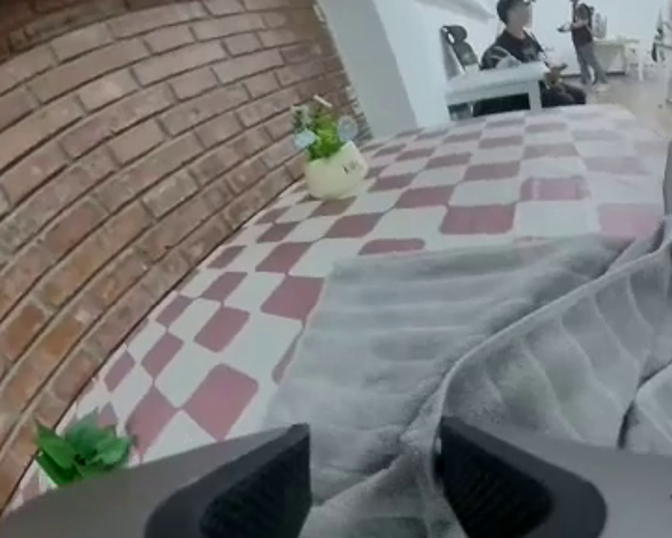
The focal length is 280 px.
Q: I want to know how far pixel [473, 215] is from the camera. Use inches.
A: roughly 12.0in
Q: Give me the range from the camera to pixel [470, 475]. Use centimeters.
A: roughly 7.8cm
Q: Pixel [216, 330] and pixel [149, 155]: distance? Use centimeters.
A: roughly 39.7cm
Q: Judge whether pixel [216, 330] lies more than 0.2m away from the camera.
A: yes
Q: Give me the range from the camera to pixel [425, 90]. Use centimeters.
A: roughly 99.4cm
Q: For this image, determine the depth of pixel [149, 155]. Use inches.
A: roughly 19.5in
